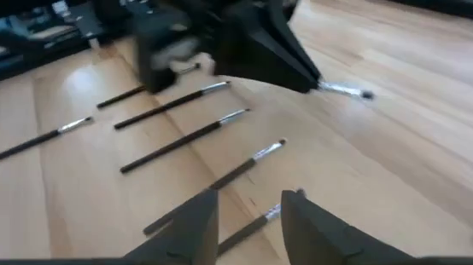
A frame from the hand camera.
To tap the silver ferrule at (86, 120) on the edge farthest from the gripper, which edge should the gripper aim for, left or right as seen by the camera?
Answer:
left
From the camera's view, to which side is the gripper displaced from the silver ferrule at (86, 120), left or right?
Answer:
right
If the handle at (46, 136) were pushed a little toward the left edge of the frame, would it get farther from the centre?
Answer:
yes
